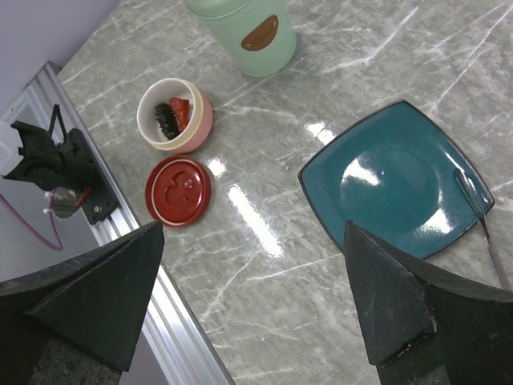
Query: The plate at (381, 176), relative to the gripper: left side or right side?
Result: Right
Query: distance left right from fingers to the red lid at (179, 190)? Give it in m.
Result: Left: 0.133 m
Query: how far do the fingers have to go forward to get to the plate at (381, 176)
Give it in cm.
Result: 19.0 cm
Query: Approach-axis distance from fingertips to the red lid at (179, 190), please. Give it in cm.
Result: 25.0 cm
